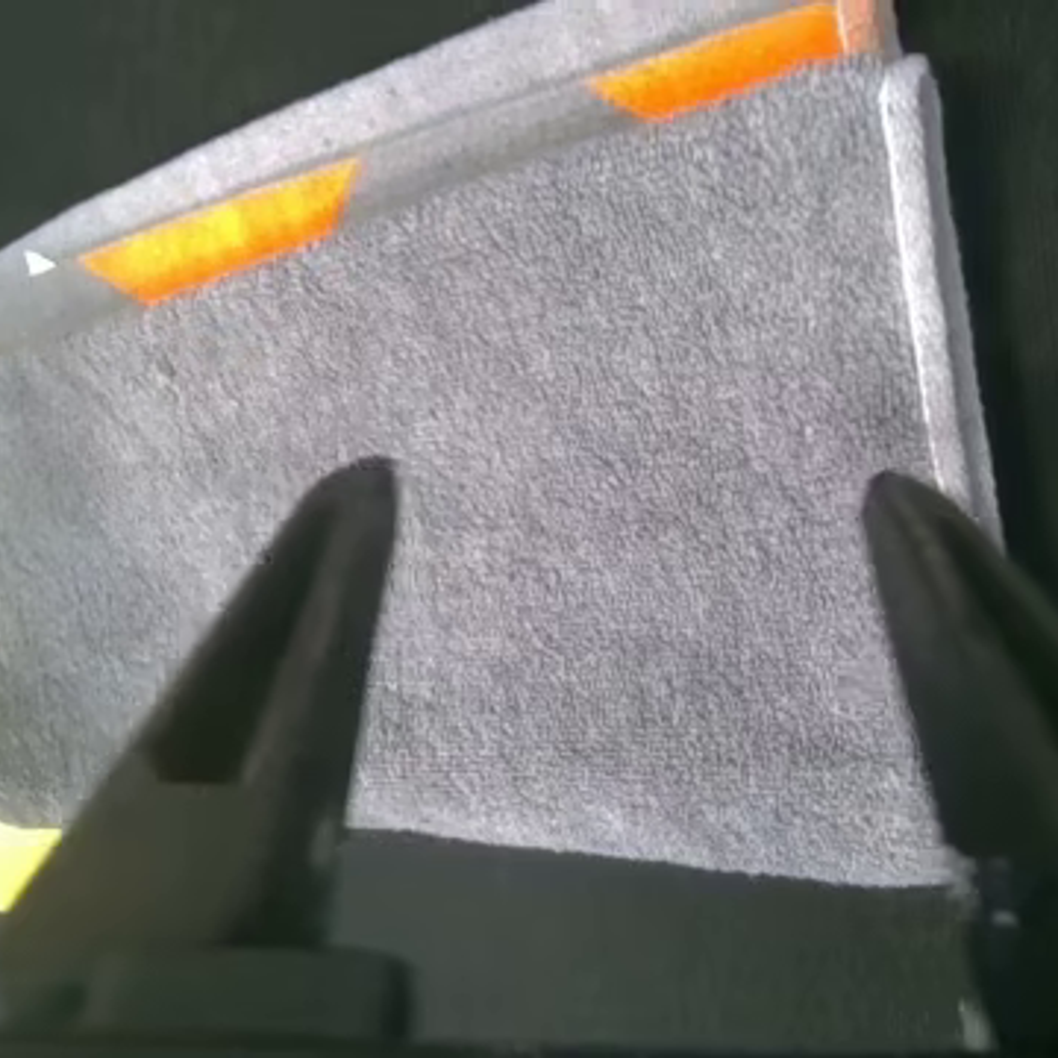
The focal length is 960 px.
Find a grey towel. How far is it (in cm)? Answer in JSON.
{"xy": [636, 339], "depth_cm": 19.9}
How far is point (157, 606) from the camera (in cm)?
29.2
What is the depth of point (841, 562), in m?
0.198
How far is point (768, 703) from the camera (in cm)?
21.5
